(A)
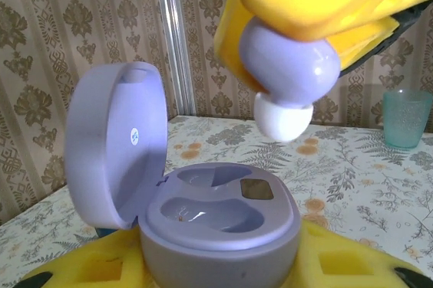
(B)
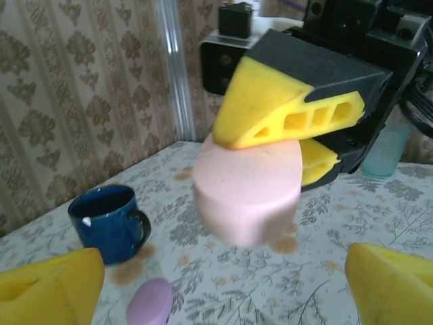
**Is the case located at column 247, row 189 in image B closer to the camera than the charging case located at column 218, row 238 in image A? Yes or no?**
no

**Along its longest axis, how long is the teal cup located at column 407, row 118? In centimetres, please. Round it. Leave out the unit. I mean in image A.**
11

